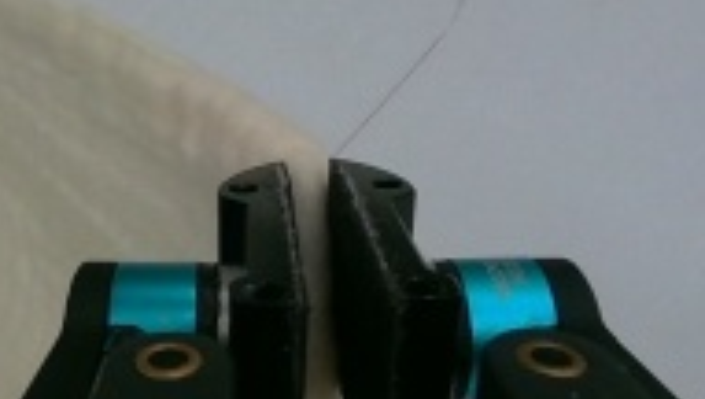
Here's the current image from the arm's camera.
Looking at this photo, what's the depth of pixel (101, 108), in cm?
17.7

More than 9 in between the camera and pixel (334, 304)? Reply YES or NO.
NO

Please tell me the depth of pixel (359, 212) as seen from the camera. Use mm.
96

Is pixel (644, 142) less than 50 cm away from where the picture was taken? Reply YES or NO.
YES

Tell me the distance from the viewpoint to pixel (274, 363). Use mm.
76

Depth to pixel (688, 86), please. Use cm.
21.5

